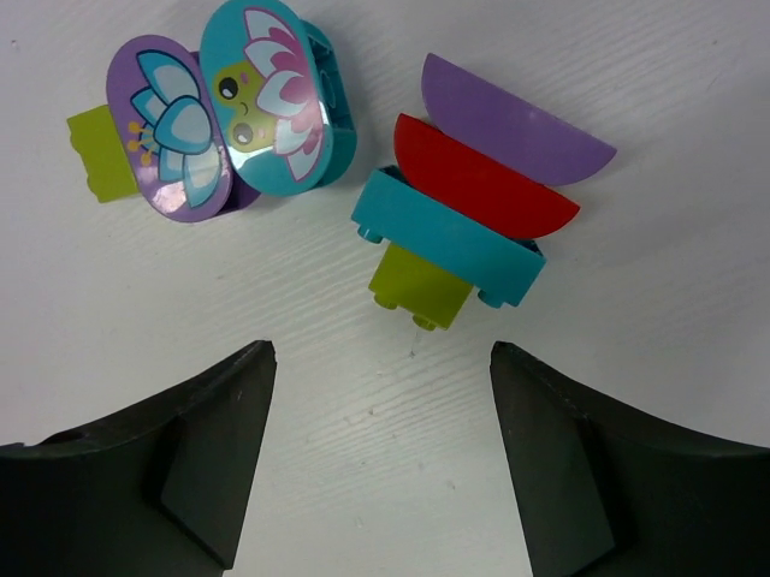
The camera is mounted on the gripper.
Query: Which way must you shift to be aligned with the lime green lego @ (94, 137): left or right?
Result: I'd say left.
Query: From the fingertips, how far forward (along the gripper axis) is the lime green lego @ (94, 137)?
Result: About 0.067m.
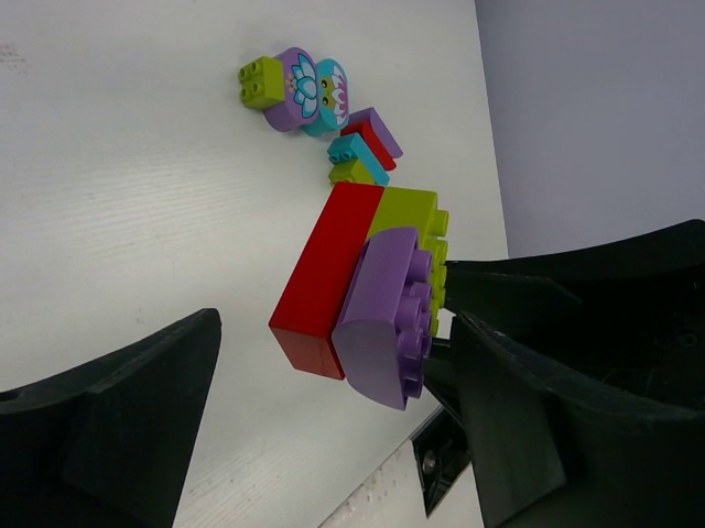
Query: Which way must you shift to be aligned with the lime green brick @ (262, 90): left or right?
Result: I'd say left.
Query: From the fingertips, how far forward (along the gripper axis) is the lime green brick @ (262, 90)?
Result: About 0.238m.
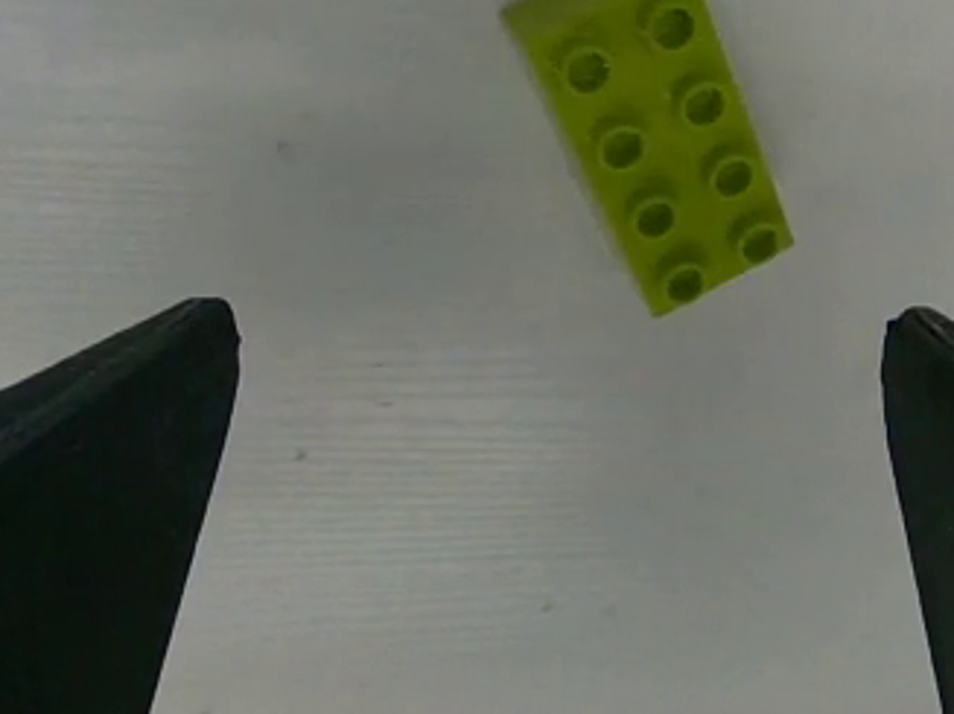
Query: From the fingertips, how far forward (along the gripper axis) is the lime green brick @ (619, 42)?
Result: About 0.061m.
